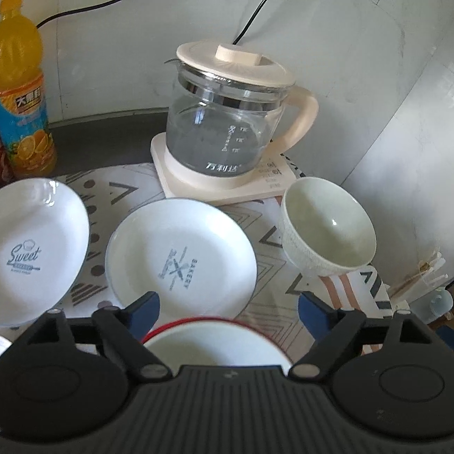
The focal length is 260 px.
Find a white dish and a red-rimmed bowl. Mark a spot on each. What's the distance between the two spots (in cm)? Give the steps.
White dish: at (181, 249), depth ≈ 32.7 cm
Red-rimmed bowl: at (199, 341), depth ≈ 19.2 cm
Offset across the image ≈ 7.4 cm
Depth offset = 32.7 - 19.2 = 13.5 cm
Distance = √(offset across the image² + depth offset²) = √(7.4² + 13.5²) = 15.4 cm
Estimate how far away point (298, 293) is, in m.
0.336
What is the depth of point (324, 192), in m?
0.380
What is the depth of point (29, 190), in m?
0.271
